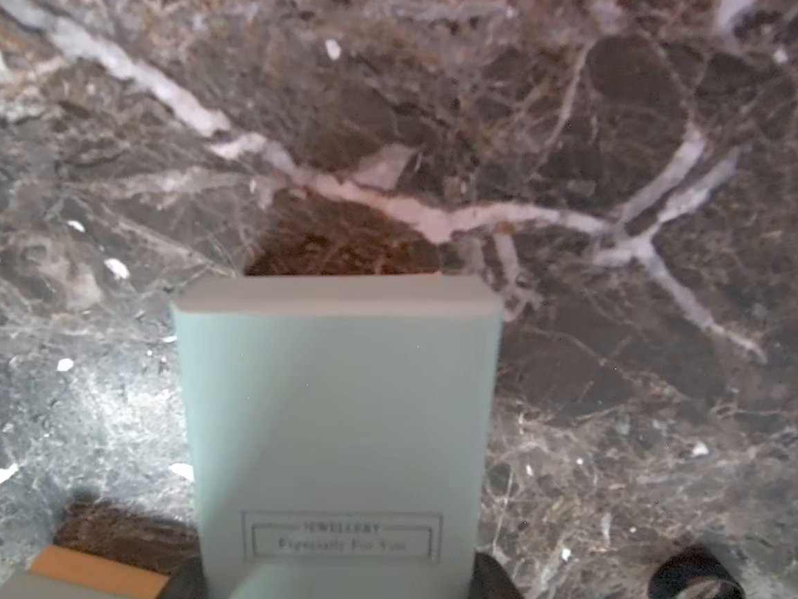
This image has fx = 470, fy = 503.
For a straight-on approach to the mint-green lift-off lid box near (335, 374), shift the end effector 0.0 cm right and 4.6 cm up.
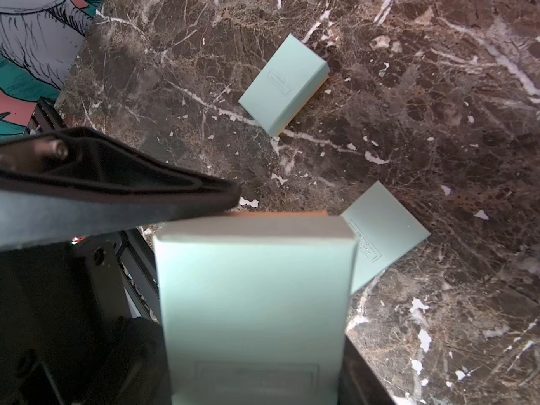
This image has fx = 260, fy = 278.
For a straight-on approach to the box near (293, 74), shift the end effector 4.0 cm right and 7.3 cm up.
